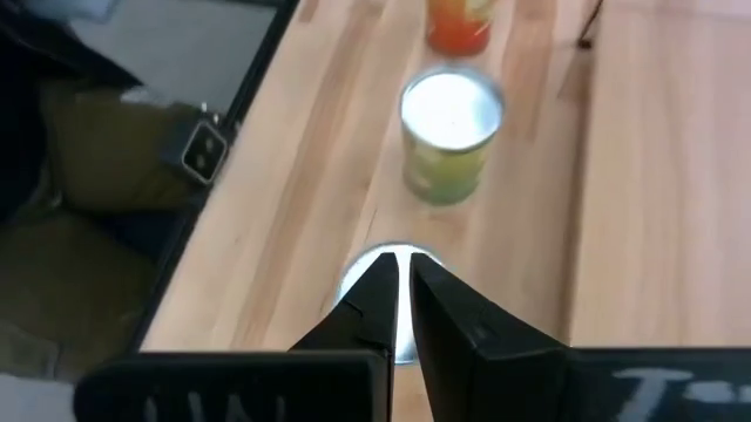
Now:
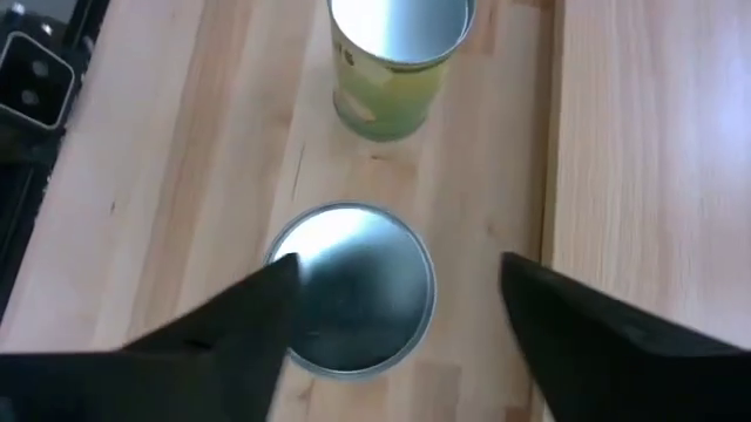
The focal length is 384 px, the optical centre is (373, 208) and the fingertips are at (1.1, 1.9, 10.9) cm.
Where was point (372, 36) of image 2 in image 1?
[430, 131]
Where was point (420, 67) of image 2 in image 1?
[462, 152]
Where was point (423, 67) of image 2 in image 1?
[464, 152]
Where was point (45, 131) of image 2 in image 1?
[203, 184]
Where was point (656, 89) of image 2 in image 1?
[678, 176]
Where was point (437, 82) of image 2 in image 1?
[477, 163]
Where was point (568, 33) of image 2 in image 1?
[595, 126]
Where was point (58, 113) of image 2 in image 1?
[212, 172]
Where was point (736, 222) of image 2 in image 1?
out of view
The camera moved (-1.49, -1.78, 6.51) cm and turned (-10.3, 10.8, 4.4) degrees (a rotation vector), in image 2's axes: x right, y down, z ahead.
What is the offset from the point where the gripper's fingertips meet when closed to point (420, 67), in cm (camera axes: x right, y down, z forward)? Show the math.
In image 1: (462, 152)
Lens distortion: small
With the camera's turn undone = (462, 152) rotated by (10.3, -10.8, -4.4) degrees = (383, 77)
Shift in x = 383 − 420 = -37 px
Pixels from centre = 383 − 373 = 10 px
Depth = (focal length × move right − pixels from centre × move ahead) ÷ shift = (384 × (-1.49) − 10 × 6.51) ÷ (-37) = (-572.16 − 65.1) ÷ (-37) = -637.26 ÷ (-37) = 17.2 cm
Right of the camera = (x − centre x) × depth ÷ focal length = (420 − 373) × 17.2 ÷ 384 = 2.1 cm
Down from the camera = (y − centre y) × depth ÷ focal length = (67 − 208) × 17.2 ÷ 384 = -6.3 cm
Offset = (right, down, depth) − fingertips = (2.1, -6.3, 17.2) − (1.1, 1.9, 10.9) = (1.0, -8.2, 6.3) cm
Would the fingertips close on that exact spot? no
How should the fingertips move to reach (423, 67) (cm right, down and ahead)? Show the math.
In image 1: (464, 152)
Lens distortion: small
With the camera's turn undone = (464, 152) rotated by (10.3, -10.8, -4.4) degrees = (385, 77)
Shift in x = 385 − 423 = -38 px
Pixels from centre = 385 − 373 = 12 px
Depth = (focal length × move right − pixels from centre × move ahead) ÷ shift = (384 × (-1.49) − 12 × 6.51) ÷ (-38) = (-572.16 − 78.12) ÷ (-38) = -650.28 ÷ (-38) = 17.1 cm
Right of the camera = (x − centre x) × depth ÷ focal length = (423 − 373) × 17.1 ÷ 384 = 2.2 cm
Down from the camera = (y − centre y) × depth ÷ focal length = (67 − 208) × 17.1 ÷ 384 = -6.3 cm
Offset = (right, down, depth) − fingertips = (2.2, -6.3, 17.1) − (1.1, 1.9, 10.9) = (1.1, -8.2, 6.2) cm
Would the fingertips close on that exact spot? no
